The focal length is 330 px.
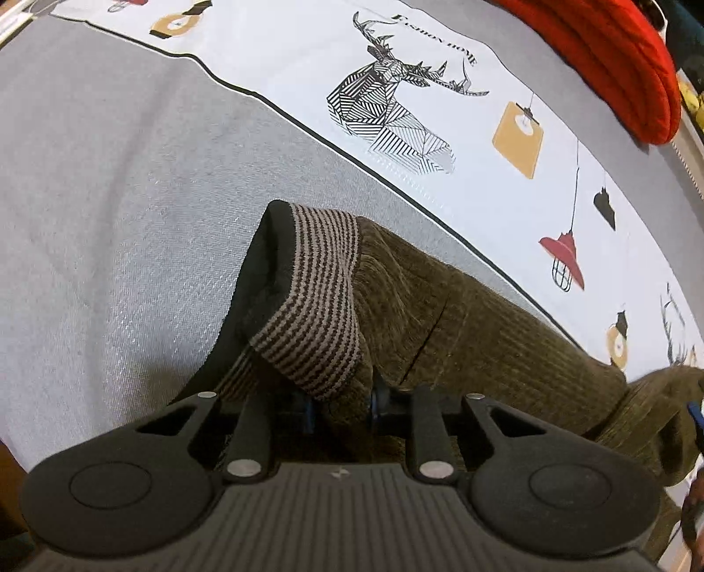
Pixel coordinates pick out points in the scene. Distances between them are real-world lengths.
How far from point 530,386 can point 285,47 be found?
1.095 feet

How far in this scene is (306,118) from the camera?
22.4 cm

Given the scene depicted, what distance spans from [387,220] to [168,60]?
0.247 meters

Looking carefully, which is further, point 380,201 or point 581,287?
point 581,287

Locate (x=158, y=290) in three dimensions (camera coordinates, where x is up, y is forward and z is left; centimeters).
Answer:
(0.1, 17.2, 11.0)

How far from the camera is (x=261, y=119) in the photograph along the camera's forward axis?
0.701 feet

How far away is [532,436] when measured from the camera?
6.5 cm

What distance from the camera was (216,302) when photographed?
0.590 ft

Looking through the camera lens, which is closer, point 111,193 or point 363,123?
point 111,193

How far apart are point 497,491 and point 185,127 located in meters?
0.262

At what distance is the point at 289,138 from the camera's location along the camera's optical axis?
0.216m

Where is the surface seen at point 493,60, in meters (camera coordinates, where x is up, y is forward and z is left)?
(0.319, 0.330, -0.206)

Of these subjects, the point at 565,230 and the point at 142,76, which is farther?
the point at 565,230

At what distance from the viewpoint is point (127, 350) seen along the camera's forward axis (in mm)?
159

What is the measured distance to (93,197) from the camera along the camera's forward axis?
0.554 feet

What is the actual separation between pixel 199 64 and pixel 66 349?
0.814 ft

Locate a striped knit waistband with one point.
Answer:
(317, 303)

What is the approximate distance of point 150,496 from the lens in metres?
0.045
